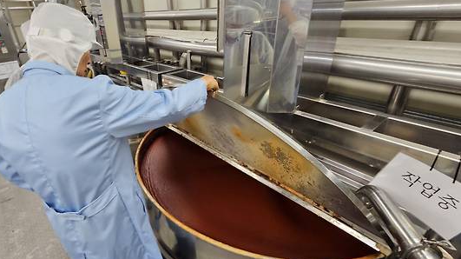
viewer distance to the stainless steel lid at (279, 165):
1.3 m
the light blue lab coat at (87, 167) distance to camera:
1.2 m
